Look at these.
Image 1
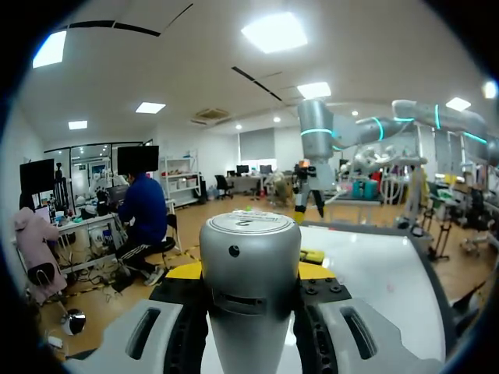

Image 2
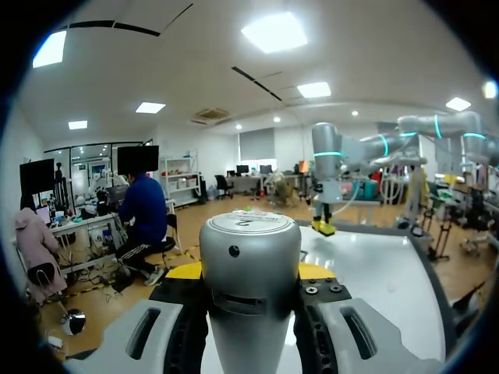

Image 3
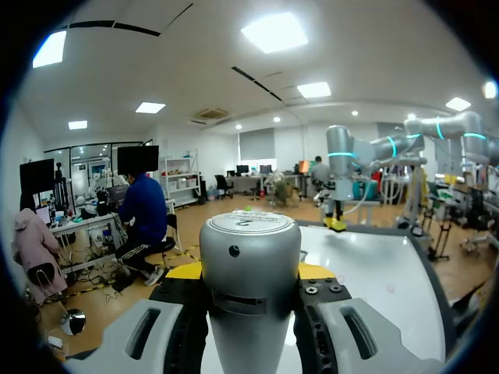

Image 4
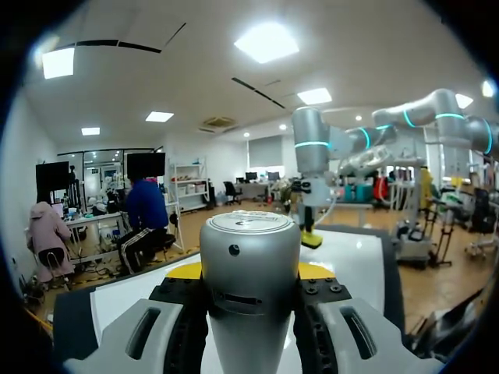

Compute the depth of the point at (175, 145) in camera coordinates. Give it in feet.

15.2 ft

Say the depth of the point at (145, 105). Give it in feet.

8.3 ft

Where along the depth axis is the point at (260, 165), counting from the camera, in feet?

19.3 ft

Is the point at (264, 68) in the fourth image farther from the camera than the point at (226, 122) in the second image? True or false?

false

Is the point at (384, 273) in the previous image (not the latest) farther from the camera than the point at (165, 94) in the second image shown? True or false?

false

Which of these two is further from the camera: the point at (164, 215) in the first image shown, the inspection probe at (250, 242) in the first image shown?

the point at (164, 215) in the first image shown

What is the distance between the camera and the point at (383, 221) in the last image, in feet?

8.4 ft

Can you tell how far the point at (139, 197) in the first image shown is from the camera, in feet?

3.7 ft

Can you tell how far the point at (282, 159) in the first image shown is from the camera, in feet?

17.3 ft

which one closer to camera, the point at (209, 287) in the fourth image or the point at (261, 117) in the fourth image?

the point at (209, 287) in the fourth image

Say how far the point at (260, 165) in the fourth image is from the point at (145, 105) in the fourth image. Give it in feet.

14.0 ft

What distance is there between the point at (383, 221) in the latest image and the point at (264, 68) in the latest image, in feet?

11.7 ft

